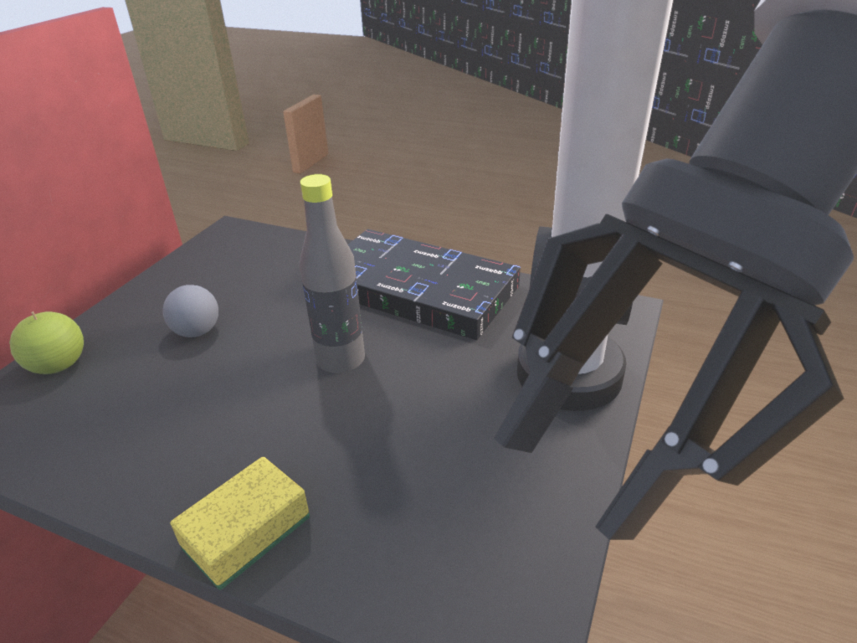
I'd like the distance from the camera to the ball seen at (190,311). Report lengths in centimetres. -> 77cm
Between the ball seen at (190,311) and the sponge seen at (241,521), how far is it (centimetres)? -> 33cm
Would you say the box seen at (431,283) lies more than 160cm from where the camera is? (yes/no) -> no
How do the bottle seen at (330,282) and the sponge seen at (241,521) compare, which is closer to the camera? -> the sponge
How far into the scene is the spot at pixel (843,547), counting from the camera (centimetres)? -> 131cm
How far away does the spot at pixel (789,302) sit from the point where this was shot (centimetres)? -> 21cm
What is the depth value of the spot at pixel (846,278) (centimetres)? -> 212cm
